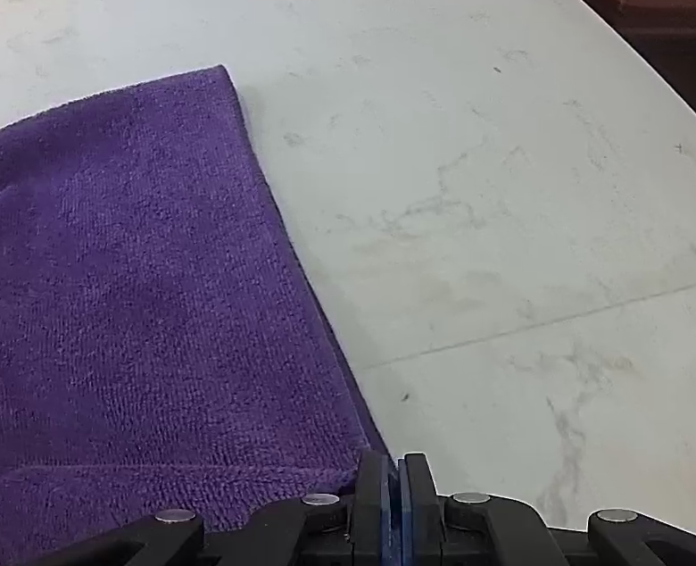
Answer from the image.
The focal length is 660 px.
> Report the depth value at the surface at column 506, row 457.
Roughly 22.2 cm
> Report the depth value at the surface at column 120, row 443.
Roughly 22.1 cm
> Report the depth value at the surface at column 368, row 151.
Roughly 32.6 cm
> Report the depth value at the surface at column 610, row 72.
Roughly 38.3 cm
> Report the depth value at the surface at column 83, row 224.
Roughly 29.1 cm
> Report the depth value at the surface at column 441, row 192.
Roughly 30.8 cm
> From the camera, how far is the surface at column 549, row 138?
Roughly 33.6 cm
